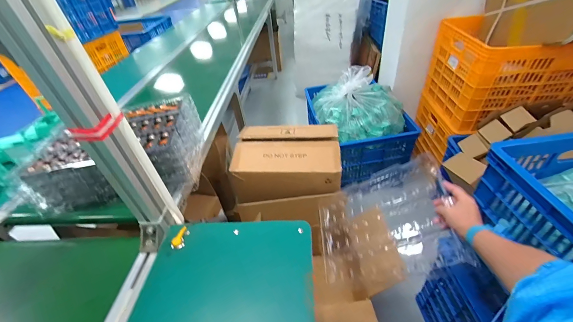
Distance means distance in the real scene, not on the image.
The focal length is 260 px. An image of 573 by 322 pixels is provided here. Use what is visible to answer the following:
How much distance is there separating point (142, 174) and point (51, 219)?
0.41 m

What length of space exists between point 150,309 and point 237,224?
0.21m

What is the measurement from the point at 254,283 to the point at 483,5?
5.913ft

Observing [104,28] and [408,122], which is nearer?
[408,122]

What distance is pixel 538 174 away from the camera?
0.69 m

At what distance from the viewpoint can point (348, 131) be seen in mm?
1367

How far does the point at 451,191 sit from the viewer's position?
1.951 feet

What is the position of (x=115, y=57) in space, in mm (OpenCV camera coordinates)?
(-1368, -829, 2056)

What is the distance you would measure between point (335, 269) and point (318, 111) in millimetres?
1019

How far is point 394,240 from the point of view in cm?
65.6

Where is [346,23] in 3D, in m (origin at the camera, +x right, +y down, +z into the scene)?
(0.535, -1.217, 2.277)

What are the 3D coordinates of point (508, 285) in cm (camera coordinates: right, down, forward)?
(35.1, 19.7, 40.6)

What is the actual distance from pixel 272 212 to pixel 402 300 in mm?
625

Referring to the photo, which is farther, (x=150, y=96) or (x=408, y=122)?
(x=150, y=96)

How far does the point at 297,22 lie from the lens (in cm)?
241.5

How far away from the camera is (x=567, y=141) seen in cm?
59.1

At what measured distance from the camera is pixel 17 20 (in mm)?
279

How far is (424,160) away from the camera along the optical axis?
0.66 m

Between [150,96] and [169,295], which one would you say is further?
[150,96]

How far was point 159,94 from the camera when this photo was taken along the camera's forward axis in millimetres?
2577

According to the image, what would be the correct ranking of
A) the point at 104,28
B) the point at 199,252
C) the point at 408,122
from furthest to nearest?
the point at 104,28 → the point at 408,122 → the point at 199,252

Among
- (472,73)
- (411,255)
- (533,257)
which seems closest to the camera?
(533,257)

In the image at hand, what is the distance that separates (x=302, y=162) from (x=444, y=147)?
100.7cm
